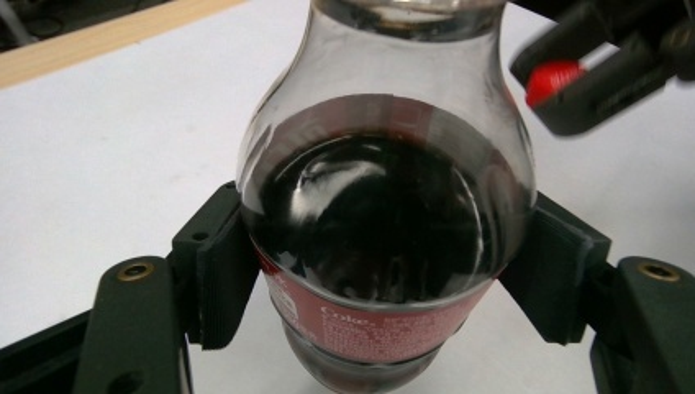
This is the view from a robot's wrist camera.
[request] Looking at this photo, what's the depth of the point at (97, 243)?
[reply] 217 mm.
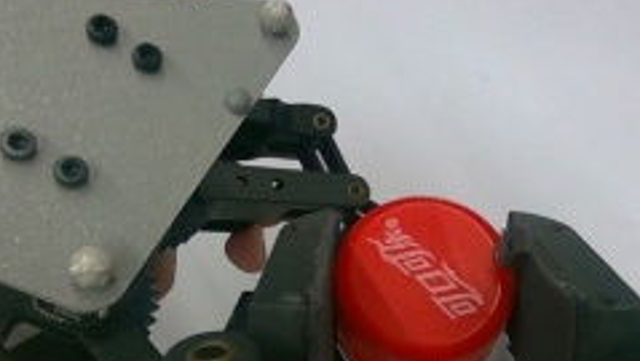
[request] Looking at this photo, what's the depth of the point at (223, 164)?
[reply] 158 mm.
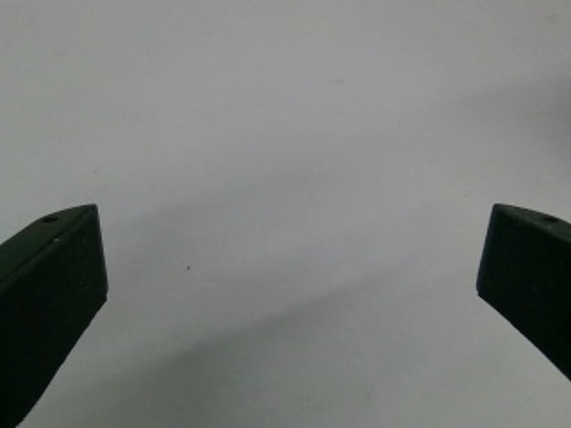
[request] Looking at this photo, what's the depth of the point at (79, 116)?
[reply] 155 mm.
